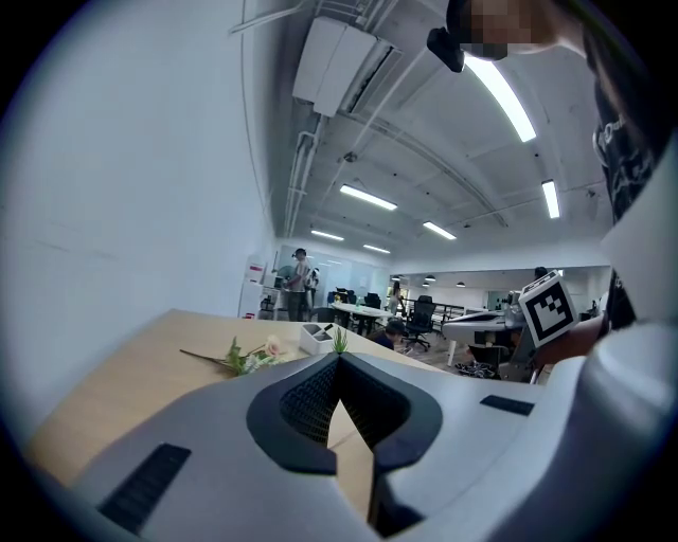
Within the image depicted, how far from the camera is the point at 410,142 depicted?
195.8 centimetres

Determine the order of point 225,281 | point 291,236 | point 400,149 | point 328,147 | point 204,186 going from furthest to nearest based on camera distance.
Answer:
point 291,236 > point 328,147 > point 400,149 > point 225,281 > point 204,186

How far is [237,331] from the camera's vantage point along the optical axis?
1.969ft

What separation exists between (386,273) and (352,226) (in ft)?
6.827

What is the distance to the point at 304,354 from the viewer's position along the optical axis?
545 mm

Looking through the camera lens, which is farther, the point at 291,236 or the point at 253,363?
the point at 291,236

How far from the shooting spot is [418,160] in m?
2.522

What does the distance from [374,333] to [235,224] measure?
1968 millimetres

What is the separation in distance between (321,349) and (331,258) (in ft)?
15.748

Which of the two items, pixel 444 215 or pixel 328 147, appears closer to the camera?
pixel 328 147

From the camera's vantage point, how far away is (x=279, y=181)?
10.664 ft

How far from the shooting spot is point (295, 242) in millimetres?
5203

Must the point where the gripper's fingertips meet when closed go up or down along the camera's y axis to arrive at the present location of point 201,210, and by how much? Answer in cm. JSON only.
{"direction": "up", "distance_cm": 45.5}

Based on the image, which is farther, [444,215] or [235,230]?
[444,215]

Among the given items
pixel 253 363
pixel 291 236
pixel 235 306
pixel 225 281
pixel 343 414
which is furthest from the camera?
pixel 291 236

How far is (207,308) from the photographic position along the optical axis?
1.113m

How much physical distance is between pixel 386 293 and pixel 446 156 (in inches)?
169.60

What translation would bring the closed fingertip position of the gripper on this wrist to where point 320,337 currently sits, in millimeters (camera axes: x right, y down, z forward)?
(-78, 206, 504)

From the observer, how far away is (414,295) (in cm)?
526.4

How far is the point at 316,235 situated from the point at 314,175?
83.33 inches

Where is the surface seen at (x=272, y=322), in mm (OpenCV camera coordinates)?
(-378, 288, 869)

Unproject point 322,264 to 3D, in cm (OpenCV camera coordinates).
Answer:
(-50.4, -28.7, 521.1)

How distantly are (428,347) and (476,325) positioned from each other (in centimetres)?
385.1

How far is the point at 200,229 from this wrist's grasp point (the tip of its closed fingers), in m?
1.224

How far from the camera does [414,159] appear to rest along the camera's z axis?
2.532 meters

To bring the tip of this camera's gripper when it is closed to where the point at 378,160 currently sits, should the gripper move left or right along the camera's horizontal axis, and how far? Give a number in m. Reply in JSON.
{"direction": "right", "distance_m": 0.824}

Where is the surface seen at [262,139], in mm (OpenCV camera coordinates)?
(-873, -1547, 1420)
